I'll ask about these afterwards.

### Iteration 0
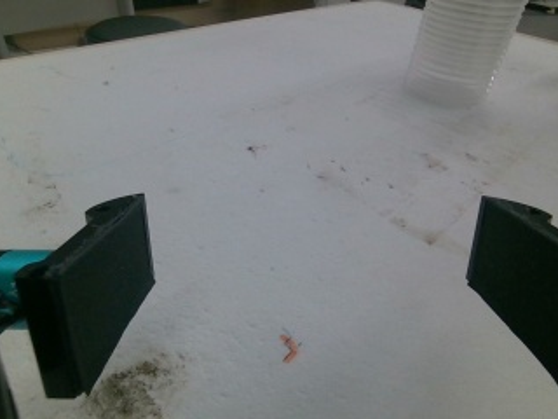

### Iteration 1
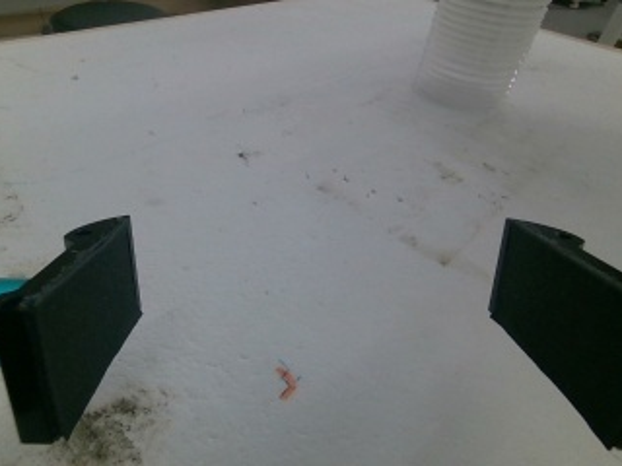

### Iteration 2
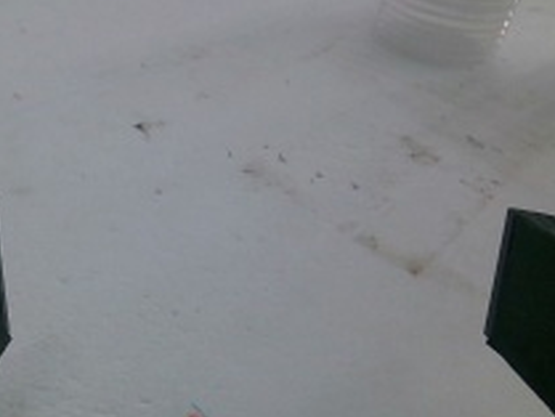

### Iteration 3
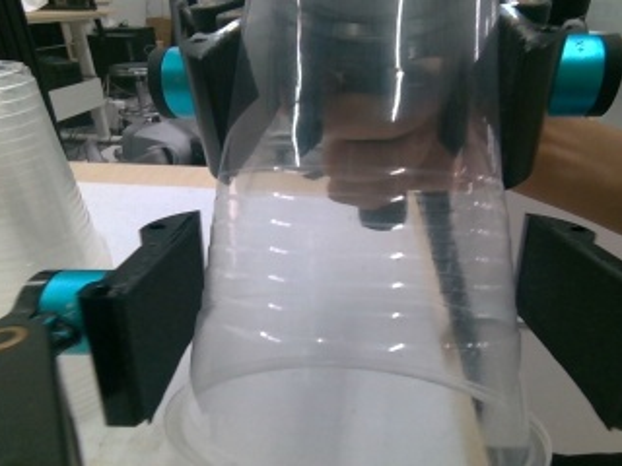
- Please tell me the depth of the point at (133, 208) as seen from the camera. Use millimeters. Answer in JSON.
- {"result_mm": 483}
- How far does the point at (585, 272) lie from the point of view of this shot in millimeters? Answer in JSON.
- {"result_mm": 78}
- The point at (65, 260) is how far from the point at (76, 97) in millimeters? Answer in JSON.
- {"result_mm": 2732}
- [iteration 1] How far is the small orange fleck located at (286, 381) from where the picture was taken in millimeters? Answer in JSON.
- {"result_mm": 132}
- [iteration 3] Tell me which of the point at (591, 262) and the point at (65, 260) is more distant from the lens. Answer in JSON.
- {"result": "point at (65, 260)"}
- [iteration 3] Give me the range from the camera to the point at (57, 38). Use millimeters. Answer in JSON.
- {"result_mm": 2798}
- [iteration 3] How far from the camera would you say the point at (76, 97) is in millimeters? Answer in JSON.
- {"result_mm": 2500}
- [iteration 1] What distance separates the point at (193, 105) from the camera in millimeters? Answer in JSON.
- {"result_mm": 279}
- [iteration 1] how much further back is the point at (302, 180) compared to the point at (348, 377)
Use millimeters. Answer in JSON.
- {"result_mm": 89}
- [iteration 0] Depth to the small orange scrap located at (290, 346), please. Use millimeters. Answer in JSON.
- {"result_mm": 135}
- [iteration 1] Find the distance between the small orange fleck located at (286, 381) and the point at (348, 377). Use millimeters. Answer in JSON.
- {"result_mm": 20}
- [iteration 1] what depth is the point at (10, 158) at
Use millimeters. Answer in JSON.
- {"result_mm": 203}
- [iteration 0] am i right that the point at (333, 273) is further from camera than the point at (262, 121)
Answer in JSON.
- {"result": false}
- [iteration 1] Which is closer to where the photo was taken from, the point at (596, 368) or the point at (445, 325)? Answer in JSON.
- {"result": "point at (596, 368)"}
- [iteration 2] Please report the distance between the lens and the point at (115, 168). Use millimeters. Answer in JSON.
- {"result_mm": 209}
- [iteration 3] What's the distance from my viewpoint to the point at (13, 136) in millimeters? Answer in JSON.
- {"result_mm": 182}
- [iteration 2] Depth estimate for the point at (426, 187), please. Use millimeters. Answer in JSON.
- {"result_mm": 239}
